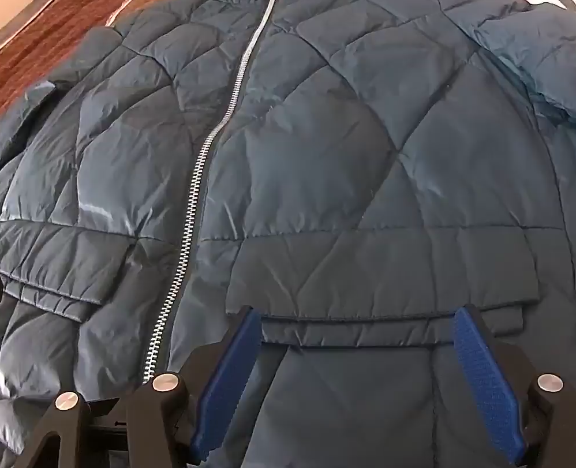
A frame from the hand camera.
closer to viewer the spot at pixel x=212, y=369 vs the spot at pixel x=268, y=59 - the spot at pixel x=212, y=369
depth to the spot at pixel x=367, y=212 - 15.7 centimetres
depth difference (the spot at pixel x=351, y=224 farther than the spot at pixel x=314, y=441) - 4.5 centimetres
real distance the spot at pixel x=351, y=224 to the spot at pixel x=268, y=59 - 15.7 centimetres
spatial distance the spot at pixel x=212, y=369 to the spot at pixel x=339, y=314 - 6.3 centimetres
the spot at pixel x=50, y=270 camera depth - 17.7 centimetres
camera depth of the spot at pixel x=339, y=314 - 13.3 centimetres
Euclidean distance the spot at pixel x=367, y=212 to the spot at pixel x=314, y=441 - 9.9 centimetres
